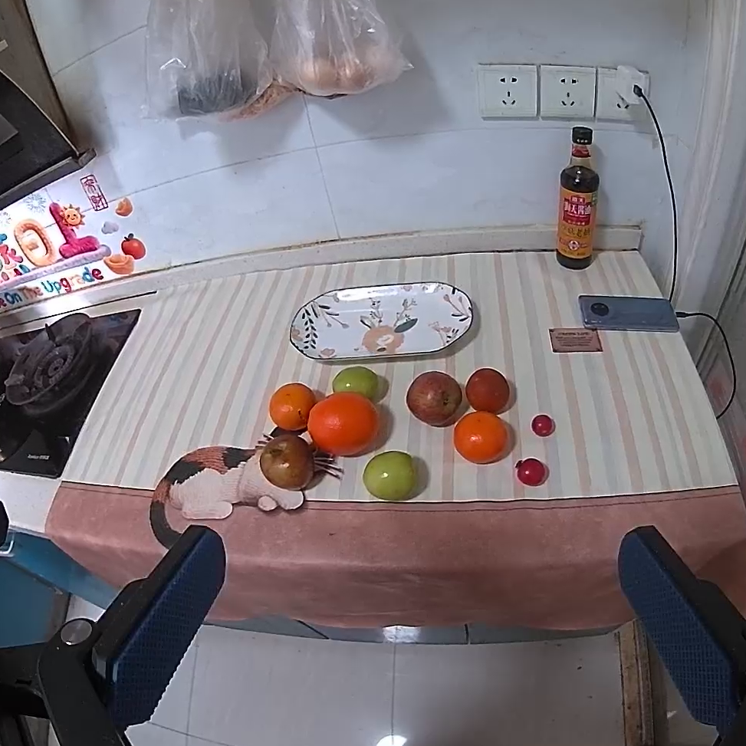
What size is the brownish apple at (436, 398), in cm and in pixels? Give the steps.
Actual size ≈ 6.6 cm
Edges: (412, 382), (457, 412)
Size in the image = √((457 - 412)² + (412 - 382)²) = 54 px
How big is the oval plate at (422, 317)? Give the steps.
Actual size ≈ 27.9 cm
Edges: (289, 330), (472, 313)
Size in the image = √((472 - 289)² + (330 - 313)²) = 184 px
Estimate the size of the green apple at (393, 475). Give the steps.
Actual size ≈ 5.9 cm
Edges: (363, 475), (415, 475)
Size in the image = 415 - 363 = 52 px
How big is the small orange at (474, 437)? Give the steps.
Actual size ≈ 6.2 cm
Edges: (453, 437), (507, 437)
Size in the image = 507 - 453 = 54 px
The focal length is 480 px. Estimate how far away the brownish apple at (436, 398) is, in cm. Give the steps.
Distance from the camera = focal length × actual size / size in the image = 480 × 6.6 / 54 = 58.7 cm
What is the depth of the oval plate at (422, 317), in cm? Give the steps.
Distance from the camera = focal length × actual size / size in the image = 480 × 27.9 / 184 = 72.8 cm
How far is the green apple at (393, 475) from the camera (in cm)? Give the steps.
Distance from the camera = focal length × actual size / size in the image = 480 × 5.9 / 52 = 54.5 cm
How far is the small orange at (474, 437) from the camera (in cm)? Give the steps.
Distance from the camera = focal length × actual size / size in the image = 480 × 6.2 / 54 = 55.1 cm
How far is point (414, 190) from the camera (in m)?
0.740
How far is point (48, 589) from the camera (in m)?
1.113
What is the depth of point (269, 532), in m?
0.524
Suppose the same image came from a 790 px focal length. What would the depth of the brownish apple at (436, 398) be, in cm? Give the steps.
Distance from the camera = focal length × actual size / size in the image = 790 × 6.6 / 54 = 96.6 cm
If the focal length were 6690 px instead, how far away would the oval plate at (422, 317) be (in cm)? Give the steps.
Distance from the camera = focal length × actual size / size in the image = 6690 × 27.9 / 184 = 1014.4 cm
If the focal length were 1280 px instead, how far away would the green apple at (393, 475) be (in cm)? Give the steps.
Distance from the camera = focal length × actual size / size in the image = 1280 × 5.9 / 52 = 145.2 cm
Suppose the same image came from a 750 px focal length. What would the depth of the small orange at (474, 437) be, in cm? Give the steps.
Distance from the camera = focal length × actual size / size in the image = 750 × 6.2 / 54 = 86.1 cm
